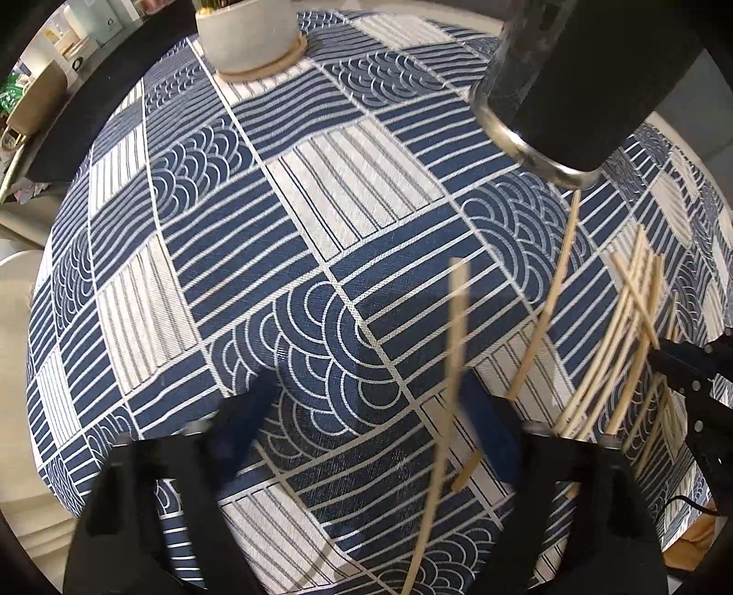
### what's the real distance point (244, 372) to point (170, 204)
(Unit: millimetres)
115 millimeters

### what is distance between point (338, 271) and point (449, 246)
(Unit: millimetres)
55 millimeters

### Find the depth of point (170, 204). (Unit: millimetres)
138 millimeters

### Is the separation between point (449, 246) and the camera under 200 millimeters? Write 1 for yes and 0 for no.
1

